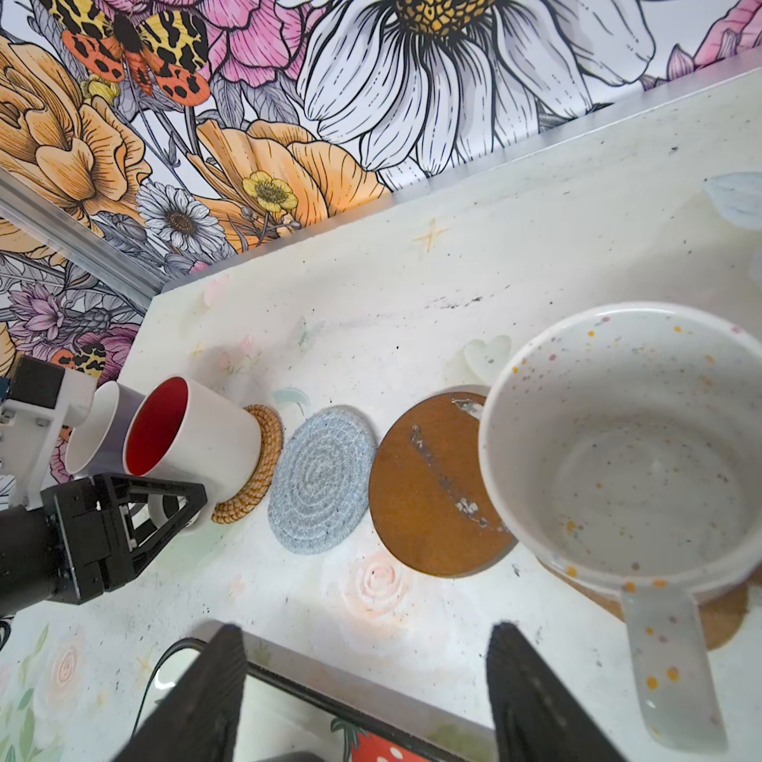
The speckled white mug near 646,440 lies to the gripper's right.
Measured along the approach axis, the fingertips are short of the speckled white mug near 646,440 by 11.4 cm.
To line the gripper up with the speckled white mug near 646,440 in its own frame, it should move 13.9 cm to the right and 2.1 cm down.
